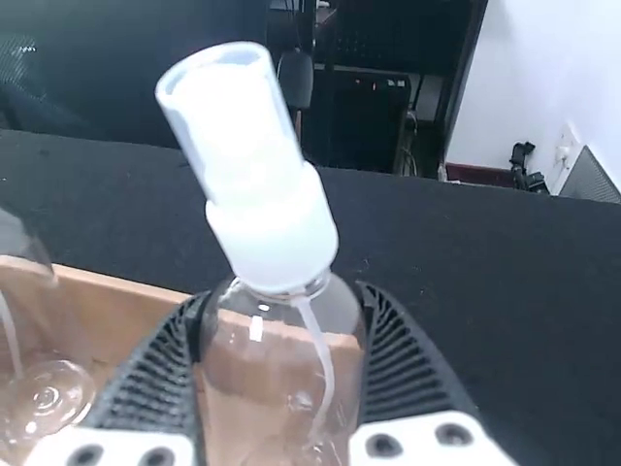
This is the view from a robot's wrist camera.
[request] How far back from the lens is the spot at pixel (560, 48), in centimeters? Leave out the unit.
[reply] 127.5
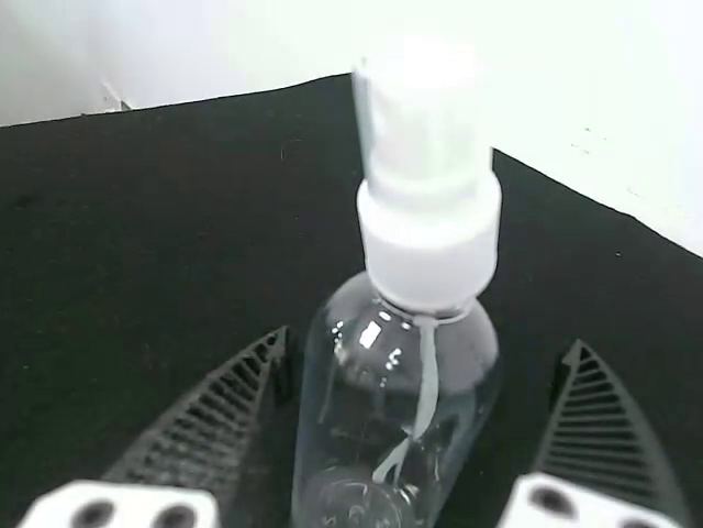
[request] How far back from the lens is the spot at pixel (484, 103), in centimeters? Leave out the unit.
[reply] 40.7
